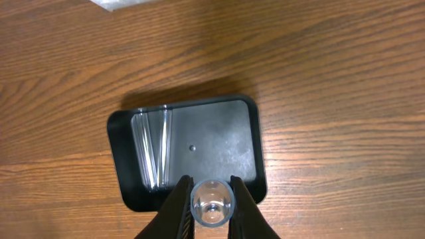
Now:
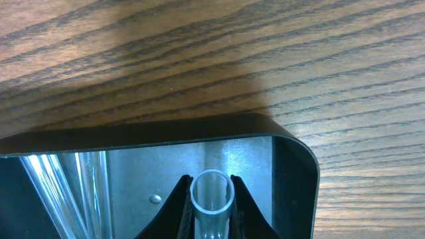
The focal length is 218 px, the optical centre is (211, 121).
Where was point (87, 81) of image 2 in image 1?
[166, 88]
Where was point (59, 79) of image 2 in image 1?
[154, 87]
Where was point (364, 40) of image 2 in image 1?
[282, 64]
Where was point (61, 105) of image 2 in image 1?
[153, 99]
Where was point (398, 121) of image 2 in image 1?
[308, 99]
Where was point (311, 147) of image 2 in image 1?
[268, 115]
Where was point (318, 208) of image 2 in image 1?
[279, 152]
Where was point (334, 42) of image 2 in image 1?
[269, 66]
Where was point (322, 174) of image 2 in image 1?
[277, 130]
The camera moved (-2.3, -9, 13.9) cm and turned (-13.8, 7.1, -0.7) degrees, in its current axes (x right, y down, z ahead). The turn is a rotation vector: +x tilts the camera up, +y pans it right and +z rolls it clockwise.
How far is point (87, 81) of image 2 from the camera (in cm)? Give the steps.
Match in image 1: (166, 88)
Lens distortion: small
Corrected for the turn = (166, 88) rotated by (13.8, -7.1, 0.7) degrees = (133, 28)
Shift in y = 28 − 81 = -53 px
Pixels from centre = 28 − 121 = -93 px
Depth = (focal length × move down − pixels from centre × move ahead) / shift = (218 × (-9) − (-93) × 13.9) / (-53) = (-1962 − (-1292.7)) / (-53) = -669.3 / (-53) = 12.6 cm
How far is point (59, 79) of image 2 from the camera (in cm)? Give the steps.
Match in image 1: (154, 87)
Lens distortion: small
Corrected for the turn = (154, 87) rotated by (13.8, -7.1, 0.7) degrees = (119, 26)
Shift in x = 119 − 59 = 60 px
Pixels from centre = 119 − 211 = -92 px
Depth = (focal length × move right − pixels from centre × move ahead) / shift = (218 × (-2.3) − (-92) × 13.9) / 60 = (-501.4 − (-1278.8)) / 60 = 777.4 / 60 = 13.0 cm
